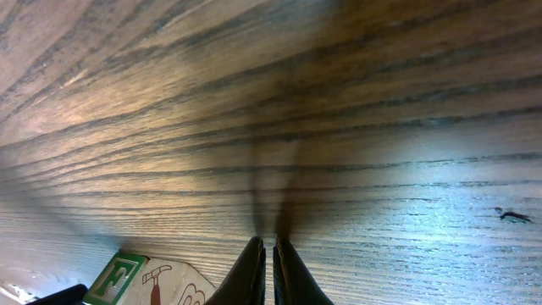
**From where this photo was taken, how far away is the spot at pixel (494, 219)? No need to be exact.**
The range from the camera to the spot at pixel (494, 219) is 6cm.

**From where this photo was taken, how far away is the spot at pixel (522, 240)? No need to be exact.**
The range from the camera to the spot at pixel (522, 240) is 6cm.

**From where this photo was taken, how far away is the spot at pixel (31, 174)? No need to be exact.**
The range from the camera to the spot at pixel (31, 174) is 13cm.

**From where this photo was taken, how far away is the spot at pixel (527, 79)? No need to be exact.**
The range from the camera to the spot at pixel (527, 79) is 4cm.

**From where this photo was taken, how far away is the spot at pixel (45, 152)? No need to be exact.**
The range from the camera to the spot at pixel (45, 152) is 10cm.

